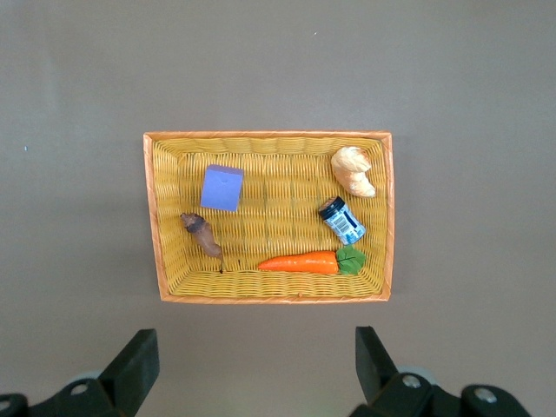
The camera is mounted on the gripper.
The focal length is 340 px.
### Judging by the image, how wide do you think the orange basket at [157, 217] is in metres?
Approximately 0.396 m

### Tell me the distance between the camera and the orange basket at [157, 217]. In metres, please.
Approximately 0.542 m

